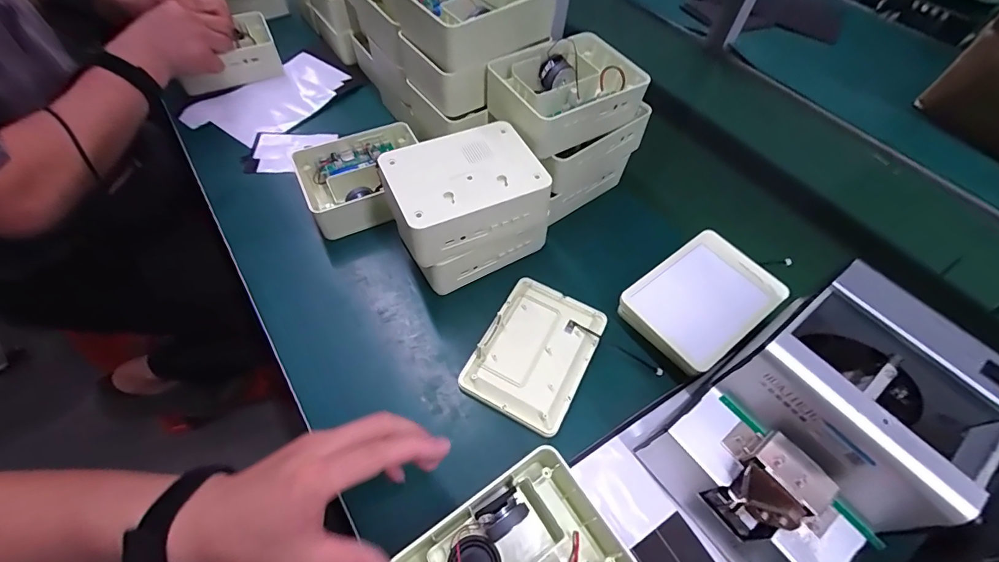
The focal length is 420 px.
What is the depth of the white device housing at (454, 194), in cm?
40.9
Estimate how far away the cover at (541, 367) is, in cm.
40.7
